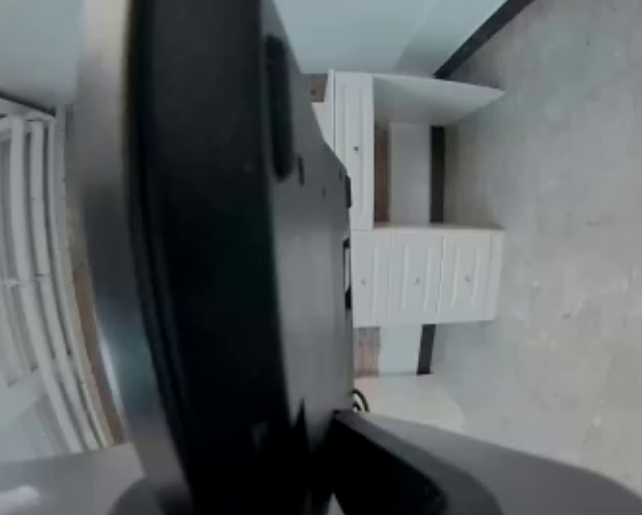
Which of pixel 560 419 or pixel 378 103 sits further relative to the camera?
pixel 378 103

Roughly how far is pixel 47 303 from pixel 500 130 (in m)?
2.646

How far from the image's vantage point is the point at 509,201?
1.062 m

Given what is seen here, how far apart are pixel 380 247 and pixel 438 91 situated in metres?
0.701

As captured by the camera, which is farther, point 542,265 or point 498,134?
point 498,134

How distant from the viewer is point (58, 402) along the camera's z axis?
1403 millimetres

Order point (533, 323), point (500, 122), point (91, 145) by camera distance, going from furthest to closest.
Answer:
point (500, 122) → point (533, 323) → point (91, 145)

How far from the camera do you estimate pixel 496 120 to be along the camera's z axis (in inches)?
43.57

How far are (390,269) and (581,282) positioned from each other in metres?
0.651

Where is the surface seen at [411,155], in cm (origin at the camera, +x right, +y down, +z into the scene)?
(52.3, -59.2, 160.4)

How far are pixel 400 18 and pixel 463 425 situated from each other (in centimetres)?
196.3

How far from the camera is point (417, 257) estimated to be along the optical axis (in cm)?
109.6

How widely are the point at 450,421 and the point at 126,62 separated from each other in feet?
5.629

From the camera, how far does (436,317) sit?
45.10 inches

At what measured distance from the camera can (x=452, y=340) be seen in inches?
60.89

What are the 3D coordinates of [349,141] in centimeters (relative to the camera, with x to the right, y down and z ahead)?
(10.5, -41.7, 101.1)

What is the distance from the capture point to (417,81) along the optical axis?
0.993 meters

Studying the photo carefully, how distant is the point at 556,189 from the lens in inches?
32.02

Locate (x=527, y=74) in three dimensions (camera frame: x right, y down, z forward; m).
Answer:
(0.778, -0.695, 0.870)

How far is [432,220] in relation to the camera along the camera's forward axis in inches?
65.83

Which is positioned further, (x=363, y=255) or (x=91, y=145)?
(x=363, y=255)

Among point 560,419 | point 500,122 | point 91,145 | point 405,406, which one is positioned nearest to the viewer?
point 91,145

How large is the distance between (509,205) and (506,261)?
0.230 meters
